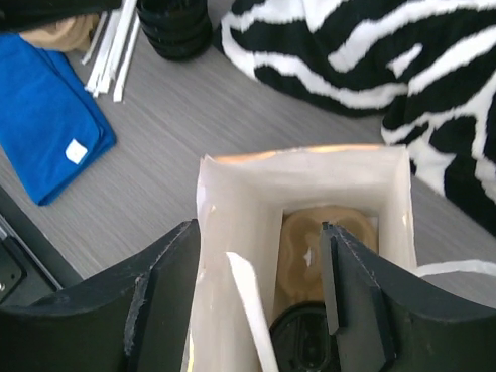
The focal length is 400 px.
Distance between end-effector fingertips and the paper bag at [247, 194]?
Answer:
13.5 centimeters
